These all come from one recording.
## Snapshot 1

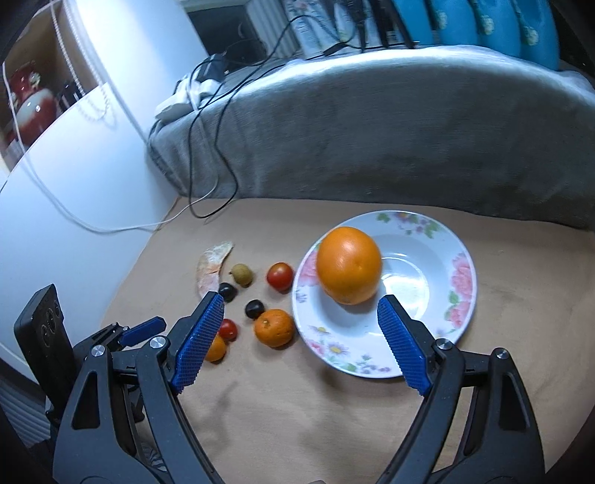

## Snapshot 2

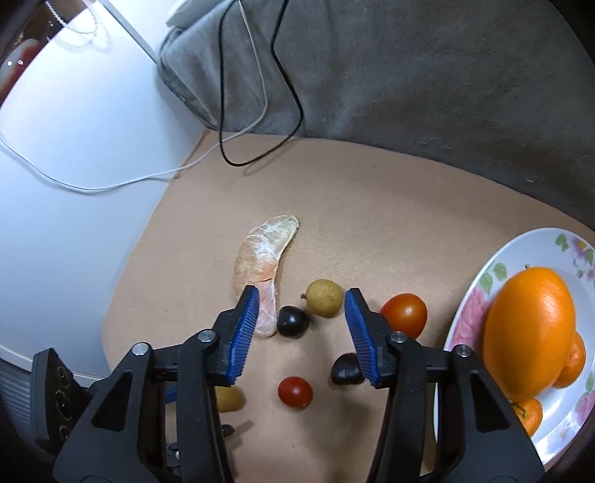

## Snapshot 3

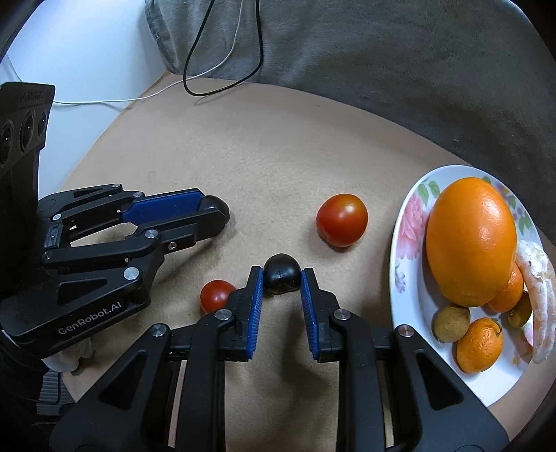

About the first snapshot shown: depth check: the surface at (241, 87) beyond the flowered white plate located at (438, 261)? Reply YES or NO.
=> YES
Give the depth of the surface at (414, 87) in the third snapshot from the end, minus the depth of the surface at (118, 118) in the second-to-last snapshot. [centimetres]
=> -7.3
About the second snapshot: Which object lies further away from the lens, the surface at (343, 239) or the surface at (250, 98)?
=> surface at (250, 98)
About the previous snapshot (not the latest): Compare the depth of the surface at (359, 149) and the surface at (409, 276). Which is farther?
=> surface at (359, 149)
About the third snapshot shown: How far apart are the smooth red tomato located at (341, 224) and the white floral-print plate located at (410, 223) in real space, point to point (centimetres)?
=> 4.3
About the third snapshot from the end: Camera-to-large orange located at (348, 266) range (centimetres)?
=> 18.8
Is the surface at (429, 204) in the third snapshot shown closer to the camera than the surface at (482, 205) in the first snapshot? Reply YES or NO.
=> YES
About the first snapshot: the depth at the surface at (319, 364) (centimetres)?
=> 19.3
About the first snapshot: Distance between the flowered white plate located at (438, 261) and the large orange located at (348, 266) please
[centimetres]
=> 9.9
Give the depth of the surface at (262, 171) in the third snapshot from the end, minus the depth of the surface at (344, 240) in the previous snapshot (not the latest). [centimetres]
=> 16.5
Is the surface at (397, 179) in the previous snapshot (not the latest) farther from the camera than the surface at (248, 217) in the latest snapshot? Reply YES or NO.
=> YES
